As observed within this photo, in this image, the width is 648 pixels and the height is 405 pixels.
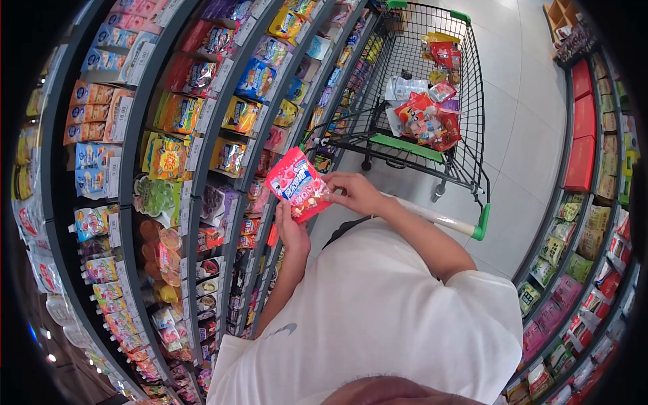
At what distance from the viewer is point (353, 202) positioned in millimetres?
422

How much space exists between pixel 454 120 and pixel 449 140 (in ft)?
0.347

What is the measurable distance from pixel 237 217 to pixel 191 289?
0.360 meters

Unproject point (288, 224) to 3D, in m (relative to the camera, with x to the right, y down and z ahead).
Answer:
(-0.084, 0.033, 0.449)

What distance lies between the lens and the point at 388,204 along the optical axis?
41.8cm

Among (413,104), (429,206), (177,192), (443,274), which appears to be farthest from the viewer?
(429,206)

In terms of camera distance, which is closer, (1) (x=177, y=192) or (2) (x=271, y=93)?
(1) (x=177, y=192)

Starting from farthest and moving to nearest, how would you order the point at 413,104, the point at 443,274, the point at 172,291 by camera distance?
the point at 413,104, the point at 172,291, the point at 443,274

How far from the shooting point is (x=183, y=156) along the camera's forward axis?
0.469 m

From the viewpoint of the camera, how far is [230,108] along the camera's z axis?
59.5 centimetres

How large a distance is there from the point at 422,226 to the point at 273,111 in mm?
602

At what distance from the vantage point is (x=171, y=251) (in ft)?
1.872

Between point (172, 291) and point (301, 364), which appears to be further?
point (172, 291)

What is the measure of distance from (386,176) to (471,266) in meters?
1.065

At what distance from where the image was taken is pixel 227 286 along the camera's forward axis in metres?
0.883

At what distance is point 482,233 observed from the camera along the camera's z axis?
375mm

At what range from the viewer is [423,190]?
1262mm

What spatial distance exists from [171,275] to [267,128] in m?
0.663

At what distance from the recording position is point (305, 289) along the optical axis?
1.107 feet

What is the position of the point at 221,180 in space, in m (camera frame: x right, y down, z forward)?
(-0.424, -0.117, 0.750)

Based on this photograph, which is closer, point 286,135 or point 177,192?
point 177,192

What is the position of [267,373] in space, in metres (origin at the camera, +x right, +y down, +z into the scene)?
(-0.069, 0.188, 0.175)

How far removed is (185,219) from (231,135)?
38.6 centimetres
